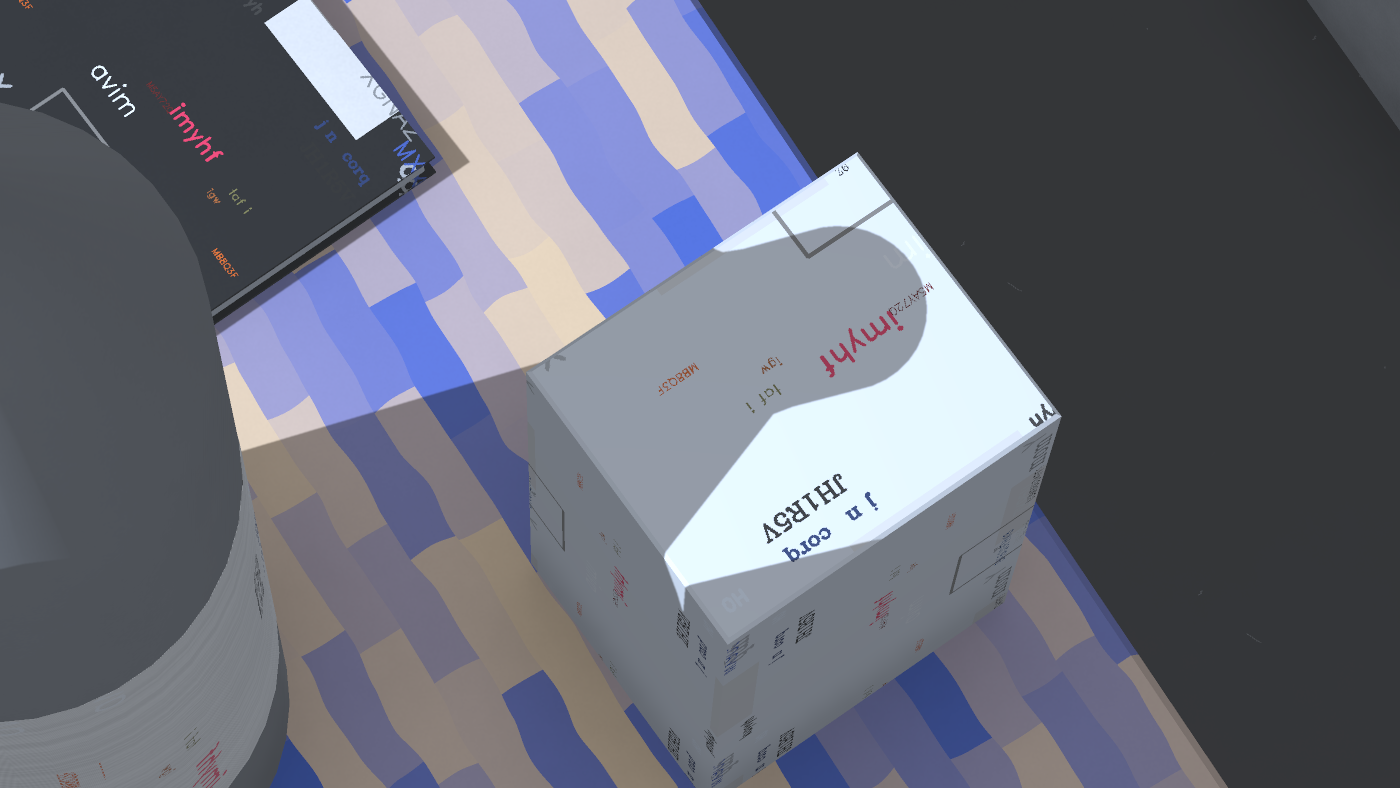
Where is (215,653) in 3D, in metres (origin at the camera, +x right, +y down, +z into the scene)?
(-0.090, 0.048, 0.896)

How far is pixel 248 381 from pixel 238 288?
20 mm

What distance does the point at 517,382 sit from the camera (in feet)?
3.431

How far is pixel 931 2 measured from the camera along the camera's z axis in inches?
68.59

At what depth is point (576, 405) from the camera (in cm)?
90.9

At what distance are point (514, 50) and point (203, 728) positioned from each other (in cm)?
20.9

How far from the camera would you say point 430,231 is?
41.59 inches

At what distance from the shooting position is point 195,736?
92.4 cm

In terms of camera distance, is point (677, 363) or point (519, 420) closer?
point (677, 363)

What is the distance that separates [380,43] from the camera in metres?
1.070

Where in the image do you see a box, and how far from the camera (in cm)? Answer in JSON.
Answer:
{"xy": [783, 475], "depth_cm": 90.6}

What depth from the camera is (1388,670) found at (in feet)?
5.470

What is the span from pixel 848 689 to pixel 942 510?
0.099 m

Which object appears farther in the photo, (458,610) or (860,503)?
(458,610)

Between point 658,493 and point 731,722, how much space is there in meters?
0.072

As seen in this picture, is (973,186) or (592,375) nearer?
(592,375)

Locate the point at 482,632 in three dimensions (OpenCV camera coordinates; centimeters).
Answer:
(-4.6, 5.1, 102.8)

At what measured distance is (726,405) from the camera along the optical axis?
0.910m
